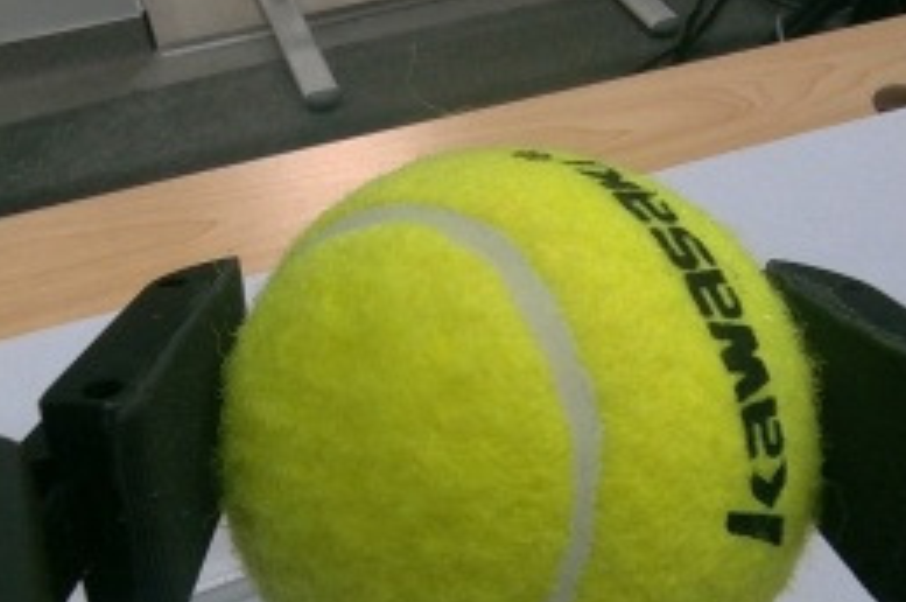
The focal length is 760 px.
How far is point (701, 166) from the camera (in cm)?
37.2
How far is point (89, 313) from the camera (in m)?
0.333
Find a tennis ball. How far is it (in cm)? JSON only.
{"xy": [519, 439], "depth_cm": 7.2}
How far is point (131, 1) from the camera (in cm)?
160.3
